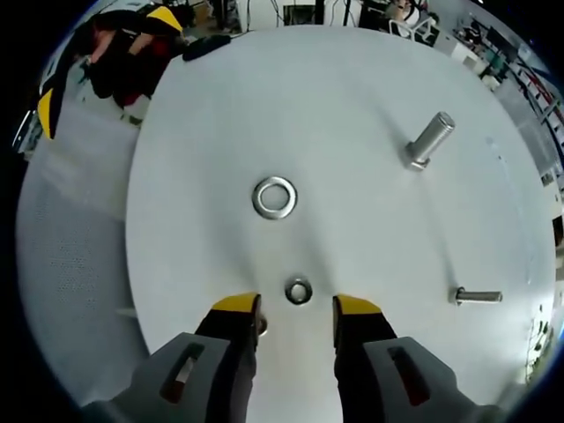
Photographed from the same distance, which would take up fewer pixels in the image, the tiny washer at x=298, y=282 or the small washer at x=275, y=181? Return JSON.
Answer: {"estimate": "the tiny washer"}
In a largest-first ranking, would it be wrong to place the tiny washer at x=298, y=282 behind the small washer at x=275, y=181? Return JSON.
Answer: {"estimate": "no"}
